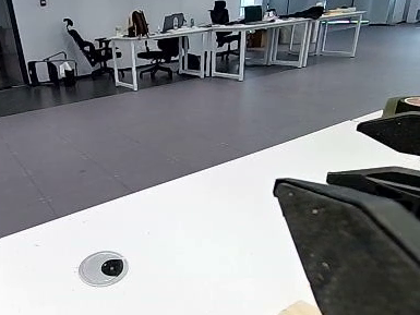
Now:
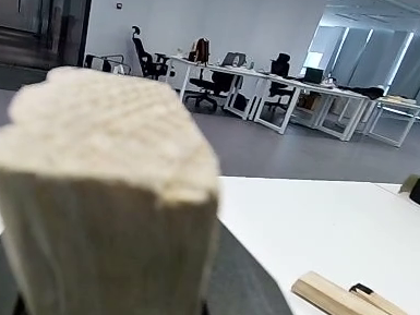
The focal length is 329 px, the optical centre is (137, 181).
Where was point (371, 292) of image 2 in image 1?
hidden
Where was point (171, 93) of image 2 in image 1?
moved
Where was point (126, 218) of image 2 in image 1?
moved
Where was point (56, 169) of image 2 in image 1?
moved
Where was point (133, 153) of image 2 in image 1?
moved
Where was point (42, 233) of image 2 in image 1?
moved
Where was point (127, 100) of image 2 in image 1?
moved
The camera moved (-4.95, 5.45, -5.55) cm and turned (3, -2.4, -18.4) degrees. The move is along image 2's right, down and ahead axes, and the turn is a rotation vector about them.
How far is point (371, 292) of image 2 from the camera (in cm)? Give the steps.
In image 1: hidden, so can't triangulate
Depth ≈ 37.6 cm
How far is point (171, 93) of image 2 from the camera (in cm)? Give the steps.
In image 1: it moved, so can't triangulate
Depth ≈ 7.2 cm
